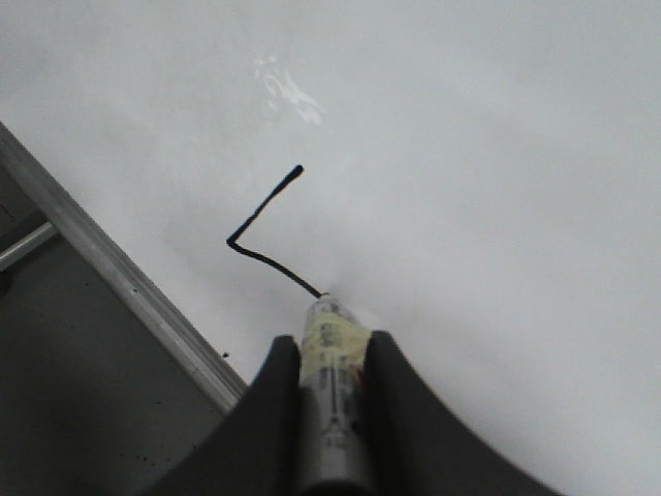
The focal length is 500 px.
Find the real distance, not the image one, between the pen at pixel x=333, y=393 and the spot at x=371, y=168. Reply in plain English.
The distance is about 11.3 cm.
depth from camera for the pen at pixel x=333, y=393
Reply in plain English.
About 9.5 cm from the camera.
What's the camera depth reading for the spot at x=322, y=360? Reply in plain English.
The depth is 10.7 cm.
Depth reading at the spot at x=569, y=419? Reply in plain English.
Depth: 16.9 cm.
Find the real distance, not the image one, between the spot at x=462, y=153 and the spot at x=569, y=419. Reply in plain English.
~9.6 cm
